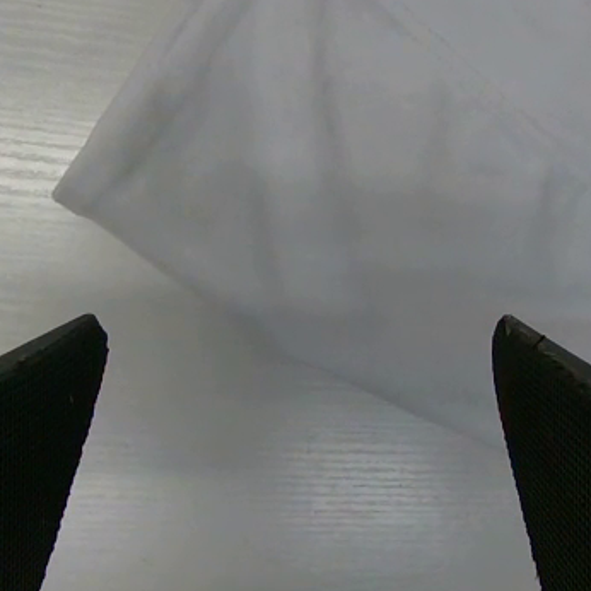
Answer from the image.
What lateral offset do the fingertips have to make up to be aligned with the cloth at pixel column 407, row 132?
Answer: right 40 mm
Depth to the cloth at pixel column 407, row 132, please.
Answer: 272 mm
